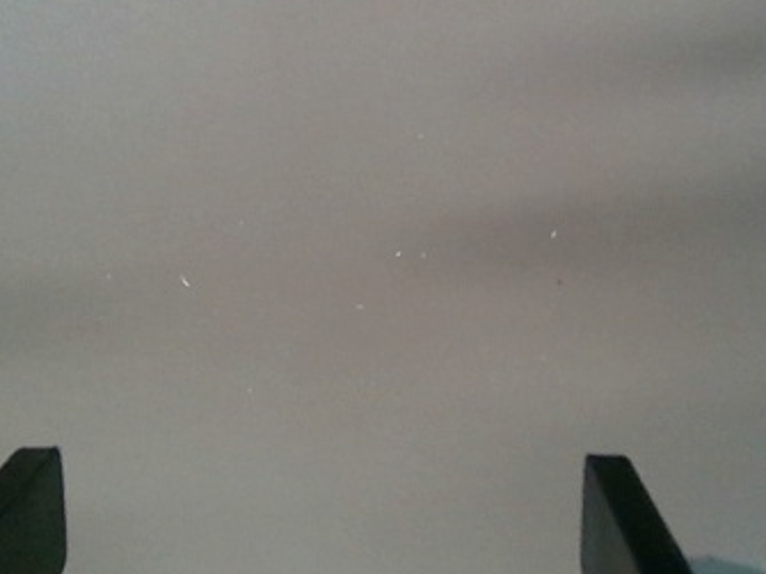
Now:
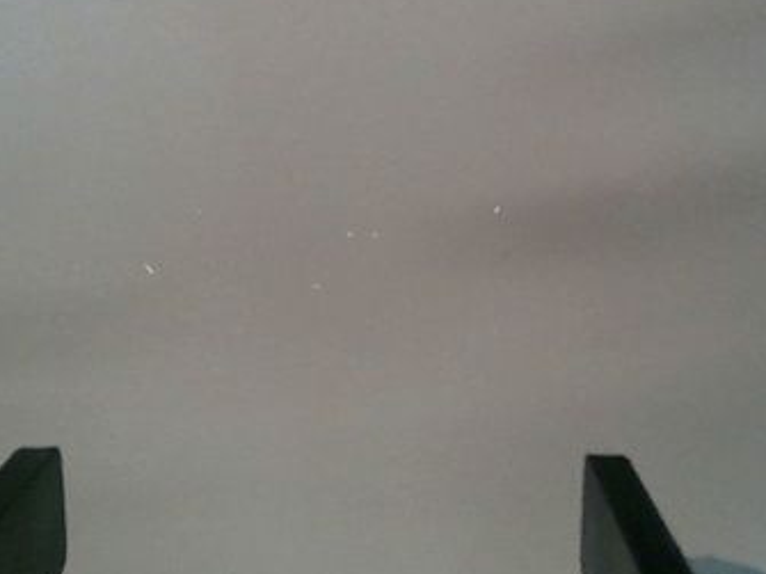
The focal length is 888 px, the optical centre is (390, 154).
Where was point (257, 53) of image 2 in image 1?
[309, 60]
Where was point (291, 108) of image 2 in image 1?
[342, 119]
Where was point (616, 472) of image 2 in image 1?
on the gripper
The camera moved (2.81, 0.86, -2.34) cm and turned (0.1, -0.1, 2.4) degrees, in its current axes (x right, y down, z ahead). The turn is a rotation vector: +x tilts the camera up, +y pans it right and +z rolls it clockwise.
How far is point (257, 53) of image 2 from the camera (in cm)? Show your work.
Match in image 1: (309, 60)
Lens distortion: small
Without the rotation = (309, 60) rotated by (-0.1, 0.1, -2.4) degrees = (307, 65)
Shift in x = 307 - 257 = 50 px
Pixels from centre = 307 - 390 = -83 px
Depth = (focal length * move right - pixels from centre * move ahead) / shift = (888 * 2.81 - (-83) * (-2.34)) / 50 = (2495.28 - 194.22) / 50 = 2301.06 / 50 = 46.0 cm
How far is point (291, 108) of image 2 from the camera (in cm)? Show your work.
Match in image 1: (342, 119)
Lens distortion: small
Without the rotation = (342, 119) rotated by (-0.1, 0.1, -2.4) degrees = (342, 123)
Shift in x = 342 - 291 = 51 px
Pixels from centre = 342 - 390 = -48 px
Depth = (focal length * move right - pixels from centre * move ahead) / shift = (888 * 2.81 - (-48) * (-2.34)) / 51 = (2495.28 - 112.32) / 51 = 2382.96 / 51 = 46.7 cm
